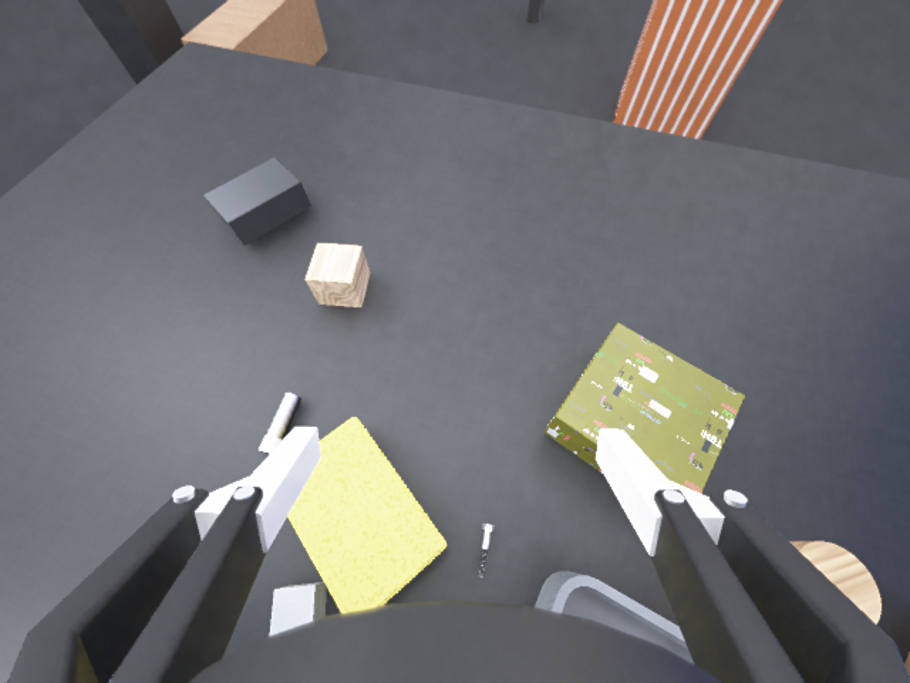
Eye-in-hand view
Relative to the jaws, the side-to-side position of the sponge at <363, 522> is 6.4 centimetres left.
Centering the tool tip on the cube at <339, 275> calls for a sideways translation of 10.8 centimetres left.
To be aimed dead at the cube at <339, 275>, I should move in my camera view up.
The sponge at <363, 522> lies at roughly 26.4 centimetres from the camera.
